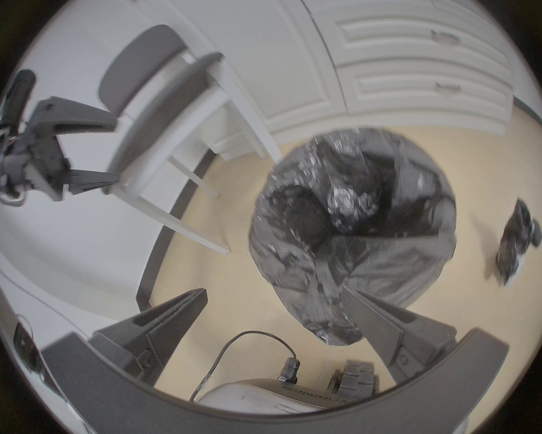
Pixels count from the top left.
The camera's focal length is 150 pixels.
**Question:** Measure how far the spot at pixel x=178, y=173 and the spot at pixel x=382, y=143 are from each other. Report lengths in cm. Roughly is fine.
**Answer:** 109

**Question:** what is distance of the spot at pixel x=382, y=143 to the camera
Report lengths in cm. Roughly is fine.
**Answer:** 15

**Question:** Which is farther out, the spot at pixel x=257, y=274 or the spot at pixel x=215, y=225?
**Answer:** spot at pixel x=215, y=225

